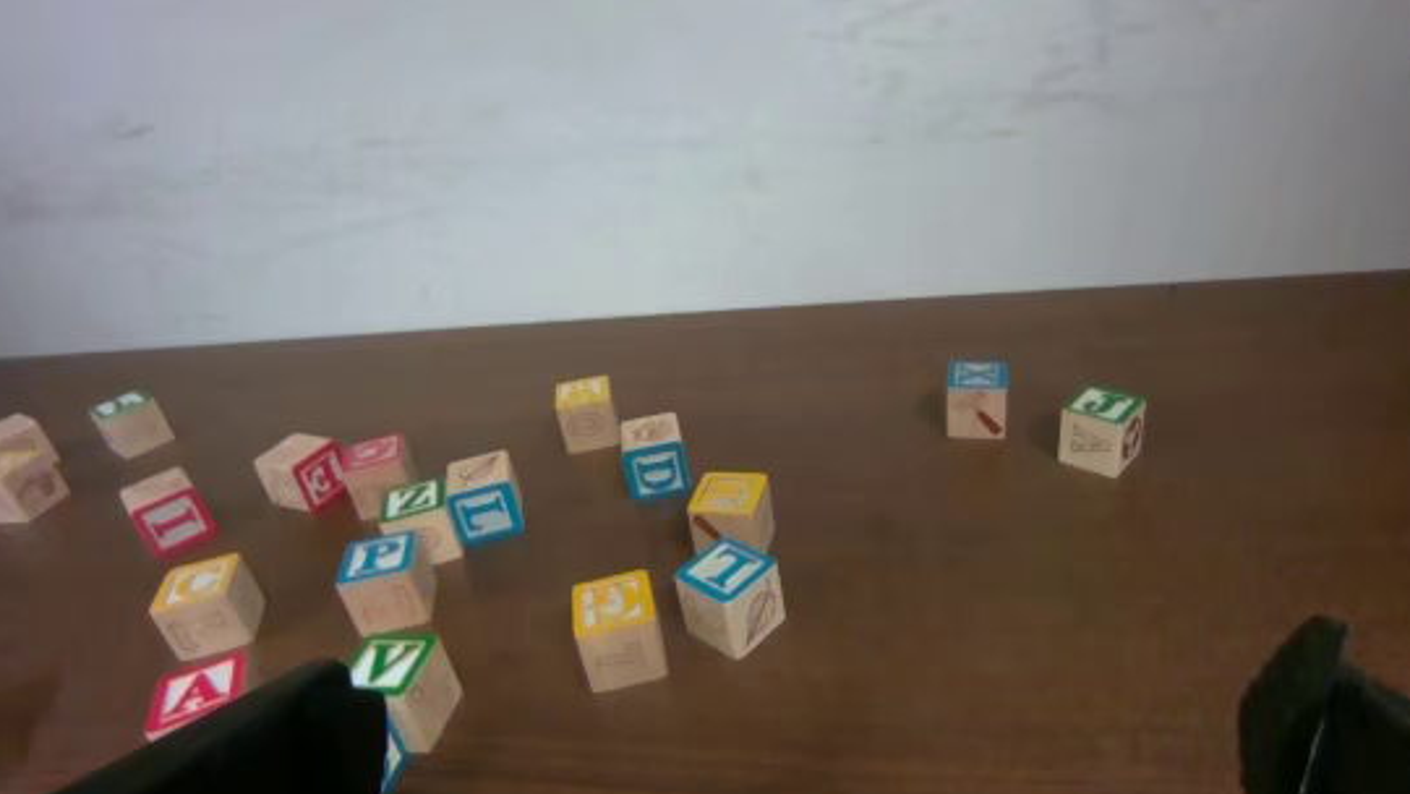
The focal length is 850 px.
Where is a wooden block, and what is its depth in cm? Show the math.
Pixel: (1103, 419)
Edge pixels: (1094, 471), (1109, 389)
Apparent size = √((1109 − 1094)² + (471 − 389)²) = 83 px
Physical size ≈ 4.1 cm
Distance from the camera = focal length × physical size ÷ apparent size = 850 × 4.1 ÷ 83 = 42.0 cm
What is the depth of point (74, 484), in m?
0.518
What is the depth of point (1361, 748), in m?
0.075
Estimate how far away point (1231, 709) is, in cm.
28.8
